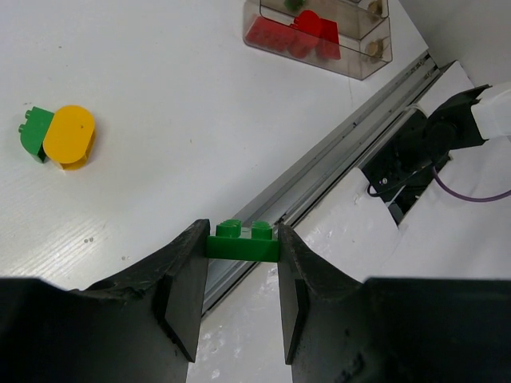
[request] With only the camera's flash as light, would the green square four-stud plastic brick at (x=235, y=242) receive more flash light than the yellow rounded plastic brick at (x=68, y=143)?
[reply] yes
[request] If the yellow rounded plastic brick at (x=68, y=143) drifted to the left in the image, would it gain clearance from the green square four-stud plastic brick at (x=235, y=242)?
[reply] yes
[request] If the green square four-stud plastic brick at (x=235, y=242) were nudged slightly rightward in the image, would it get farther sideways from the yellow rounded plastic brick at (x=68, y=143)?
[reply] yes
